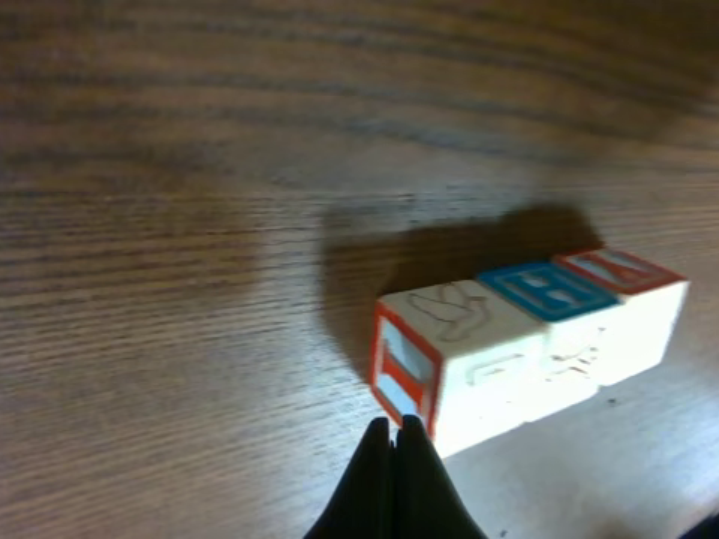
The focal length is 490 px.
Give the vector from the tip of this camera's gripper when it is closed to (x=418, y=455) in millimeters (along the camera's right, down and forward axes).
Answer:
(2, -5, -20)

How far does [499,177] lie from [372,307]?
0.160 ft

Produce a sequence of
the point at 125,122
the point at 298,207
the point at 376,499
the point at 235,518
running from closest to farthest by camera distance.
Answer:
the point at 376,499 → the point at 125,122 → the point at 298,207 → the point at 235,518

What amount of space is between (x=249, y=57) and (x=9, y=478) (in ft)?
0.304

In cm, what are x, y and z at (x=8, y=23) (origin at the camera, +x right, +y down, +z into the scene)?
(-5.0, -3.5, 7.3)

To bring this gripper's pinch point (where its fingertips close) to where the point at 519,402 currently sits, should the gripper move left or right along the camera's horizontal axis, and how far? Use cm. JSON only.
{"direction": "right", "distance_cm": 3.3}

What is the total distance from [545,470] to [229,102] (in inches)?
7.77

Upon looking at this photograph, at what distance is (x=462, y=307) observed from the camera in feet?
0.395

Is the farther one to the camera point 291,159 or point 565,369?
point 565,369

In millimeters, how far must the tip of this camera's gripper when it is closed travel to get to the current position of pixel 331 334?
35

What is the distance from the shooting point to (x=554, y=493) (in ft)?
0.723

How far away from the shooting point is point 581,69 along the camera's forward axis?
0.127 metres

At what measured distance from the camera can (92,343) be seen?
3.80 inches

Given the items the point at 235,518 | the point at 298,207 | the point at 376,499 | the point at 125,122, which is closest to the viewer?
the point at 376,499

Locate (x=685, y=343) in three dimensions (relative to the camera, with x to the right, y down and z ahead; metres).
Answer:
(0.161, 0.037, 0.226)

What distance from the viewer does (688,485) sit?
12.65 inches

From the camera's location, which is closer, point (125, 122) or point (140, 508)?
point (125, 122)

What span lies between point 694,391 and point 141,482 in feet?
0.913

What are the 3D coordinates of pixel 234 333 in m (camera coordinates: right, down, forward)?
(-0.027, 0.014, 0.110)

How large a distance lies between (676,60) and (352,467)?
155 millimetres

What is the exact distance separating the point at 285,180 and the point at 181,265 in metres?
0.026

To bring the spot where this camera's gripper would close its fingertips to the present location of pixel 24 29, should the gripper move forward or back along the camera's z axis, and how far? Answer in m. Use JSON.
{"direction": "back", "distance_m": 0.020}

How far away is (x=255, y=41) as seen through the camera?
0.291ft

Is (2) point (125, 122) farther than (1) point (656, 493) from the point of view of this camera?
No

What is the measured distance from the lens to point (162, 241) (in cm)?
9.5

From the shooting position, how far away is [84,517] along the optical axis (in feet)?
0.362

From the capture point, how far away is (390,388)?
123 millimetres
